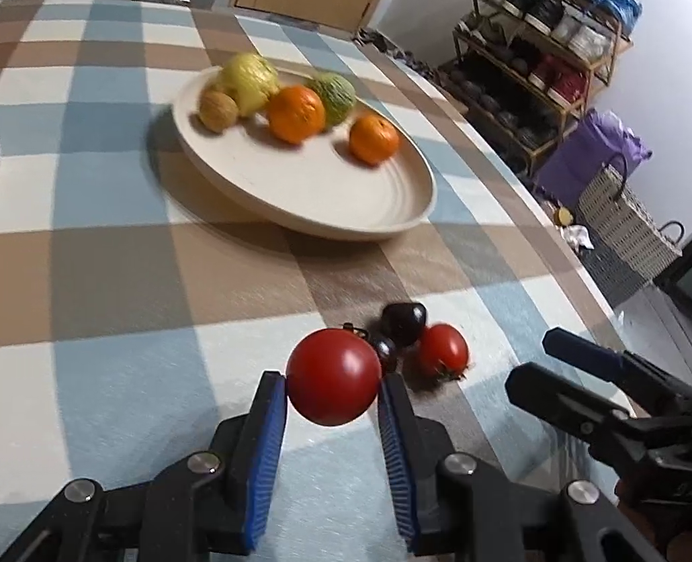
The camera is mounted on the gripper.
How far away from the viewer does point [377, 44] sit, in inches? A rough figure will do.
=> 82
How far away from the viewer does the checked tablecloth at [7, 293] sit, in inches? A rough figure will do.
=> 5
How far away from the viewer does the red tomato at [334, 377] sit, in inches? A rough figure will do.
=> 5
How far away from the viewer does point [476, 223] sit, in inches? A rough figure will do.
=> 14
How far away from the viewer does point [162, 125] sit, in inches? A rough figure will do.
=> 10
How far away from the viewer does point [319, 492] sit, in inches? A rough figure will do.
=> 6
